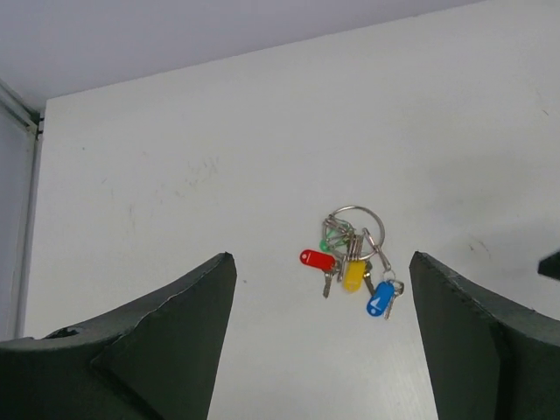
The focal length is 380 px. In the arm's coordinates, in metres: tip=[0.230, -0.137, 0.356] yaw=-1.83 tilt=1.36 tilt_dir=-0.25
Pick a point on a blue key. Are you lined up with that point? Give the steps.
Blue key: at (381, 298)
Going straight down, the gripper lands at: (344, 361)
Error right in the picture ≈ 0.048 m
Error up in the picture ≈ 0.074 m
Picture right, in the arm's axes = (cos(yaw), sin(yaw)) = (cos(-1.83), sin(-1.83)) = (-0.256, -0.967)
Picture up, in the arm's axes = (-sin(yaw), cos(yaw)) = (0.967, -0.256)
Move = error right × picture right + error up × picture up = 0.048 × (-0.256, -0.967) + 0.074 × (0.967, -0.256) = (0.059, -0.065) m
Target = tip + move = (0.230, -0.137) + (0.059, -0.065) = (0.289, -0.202) m
Distance to move = √(0.059² + (-0.065)²) = 0.088 m
Lined up (within 0.02 m)? 0.088 ≥ 0.02, so no
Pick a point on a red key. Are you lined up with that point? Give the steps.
Red key: at (316, 261)
Going straight down, the gripper lands at: (344, 361)
Error right in the picture ≈ -0.036 m
Error up in the picture ≈ 0.126 m
Picture right, in the arm's axes = (cos(yaw), sin(yaw)) = (cos(-1.83), sin(-1.83)) = (-0.256, -0.967)
Picture up, in the arm's axes = (-sin(yaw), cos(yaw)) = (0.967, -0.256)
Move = error right × picture right + error up × picture up = -0.036 × (-0.256, -0.967) + 0.126 × (0.967, -0.256) = (0.131, 0.003) m
Target = tip + move = (0.230, -0.137) + (0.131, 0.003) = (0.361, -0.134) m
Distance to move = √(0.131² + 0.003²) = 0.131 m
Lined up (within 0.02 m)? 0.131 ≥ 0.02, so no
